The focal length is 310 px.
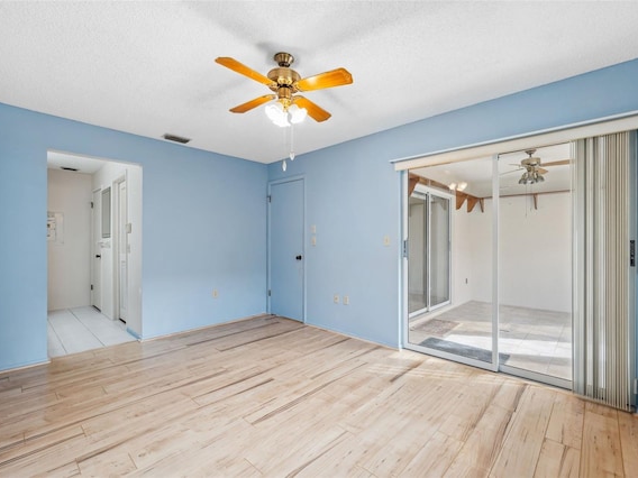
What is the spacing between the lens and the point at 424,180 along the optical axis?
3.69m

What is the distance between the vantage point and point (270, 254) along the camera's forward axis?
17.2 feet

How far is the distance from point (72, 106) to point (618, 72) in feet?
15.2

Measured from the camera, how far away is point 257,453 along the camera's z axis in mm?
1850

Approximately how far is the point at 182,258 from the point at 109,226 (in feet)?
6.04

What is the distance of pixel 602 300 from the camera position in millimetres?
2234

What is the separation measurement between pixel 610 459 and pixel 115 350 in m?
4.43

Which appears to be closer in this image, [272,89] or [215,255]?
[272,89]

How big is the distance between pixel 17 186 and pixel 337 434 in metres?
3.68

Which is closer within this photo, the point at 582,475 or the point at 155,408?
the point at 582,475

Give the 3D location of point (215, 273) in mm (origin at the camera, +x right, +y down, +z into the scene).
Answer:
(-1524, 506, 4628)

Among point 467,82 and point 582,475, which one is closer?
point 582,475

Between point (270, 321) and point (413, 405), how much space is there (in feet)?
9.35

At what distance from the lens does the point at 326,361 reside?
3.20 meters

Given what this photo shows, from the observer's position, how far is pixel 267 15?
5.75 ft

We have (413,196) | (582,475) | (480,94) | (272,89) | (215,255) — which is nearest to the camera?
(582,475)

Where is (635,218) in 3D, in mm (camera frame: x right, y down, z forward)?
(2280, -150, 2106)

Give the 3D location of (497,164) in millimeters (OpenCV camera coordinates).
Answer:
(1691, -708, 2834)

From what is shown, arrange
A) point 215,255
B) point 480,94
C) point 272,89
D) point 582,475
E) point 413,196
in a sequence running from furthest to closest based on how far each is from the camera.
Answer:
point 215,255, point 413,196, point 480,94, point 272,89, point 582,475

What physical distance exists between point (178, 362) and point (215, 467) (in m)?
1.73

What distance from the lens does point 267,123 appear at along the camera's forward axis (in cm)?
344

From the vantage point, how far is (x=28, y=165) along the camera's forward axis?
317 cm

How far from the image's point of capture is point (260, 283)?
16.9ft
